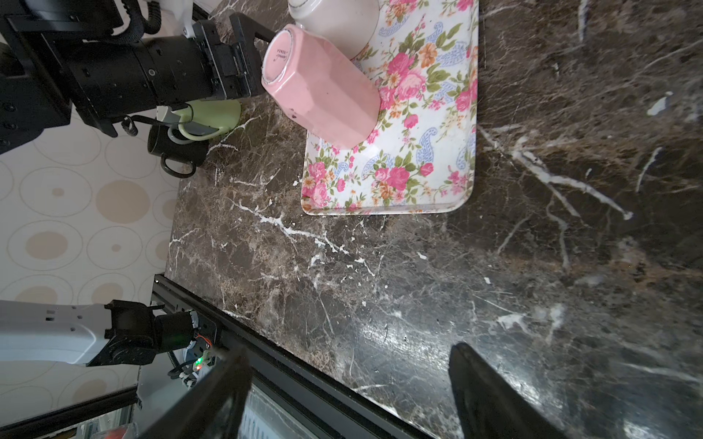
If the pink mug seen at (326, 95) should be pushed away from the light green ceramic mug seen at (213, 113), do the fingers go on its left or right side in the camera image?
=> Left
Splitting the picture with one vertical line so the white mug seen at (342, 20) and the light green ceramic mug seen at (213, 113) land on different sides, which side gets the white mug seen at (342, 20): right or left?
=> Right
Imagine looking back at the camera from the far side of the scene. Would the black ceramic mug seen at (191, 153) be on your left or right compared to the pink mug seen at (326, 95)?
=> Right
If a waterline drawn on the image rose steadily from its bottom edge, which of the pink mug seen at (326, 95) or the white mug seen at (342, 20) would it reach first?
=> The pink mug
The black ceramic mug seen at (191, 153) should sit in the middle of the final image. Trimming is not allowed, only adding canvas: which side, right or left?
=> Left
